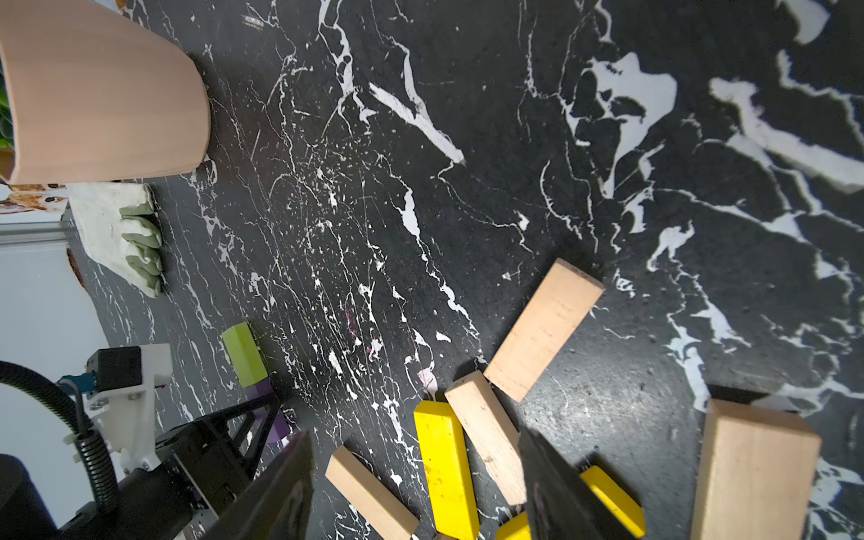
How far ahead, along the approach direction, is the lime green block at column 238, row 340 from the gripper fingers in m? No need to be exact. 0.18
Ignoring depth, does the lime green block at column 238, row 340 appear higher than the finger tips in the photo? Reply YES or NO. YES
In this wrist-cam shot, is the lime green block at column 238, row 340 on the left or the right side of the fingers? left
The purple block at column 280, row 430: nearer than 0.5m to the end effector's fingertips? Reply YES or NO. YES
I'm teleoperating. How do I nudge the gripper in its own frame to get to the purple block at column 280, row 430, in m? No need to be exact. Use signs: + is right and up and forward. (-0.14, -0.18, 0.15)
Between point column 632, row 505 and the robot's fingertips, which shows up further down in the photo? point column 632, row 505
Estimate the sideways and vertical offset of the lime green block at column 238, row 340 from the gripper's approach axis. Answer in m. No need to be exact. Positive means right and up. (-0.19, -0.11)
